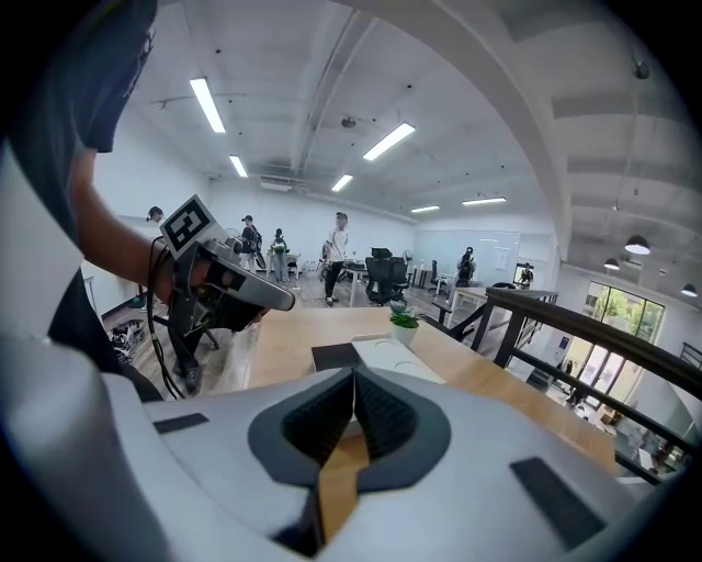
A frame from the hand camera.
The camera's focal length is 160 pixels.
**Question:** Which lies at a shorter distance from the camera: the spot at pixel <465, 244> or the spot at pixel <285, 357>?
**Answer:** spot at pixel <285, 357>

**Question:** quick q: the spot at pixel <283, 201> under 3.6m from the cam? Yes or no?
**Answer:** no

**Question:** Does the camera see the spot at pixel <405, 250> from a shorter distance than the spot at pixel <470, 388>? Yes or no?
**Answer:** no

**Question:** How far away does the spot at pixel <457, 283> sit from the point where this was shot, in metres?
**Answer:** 4.24

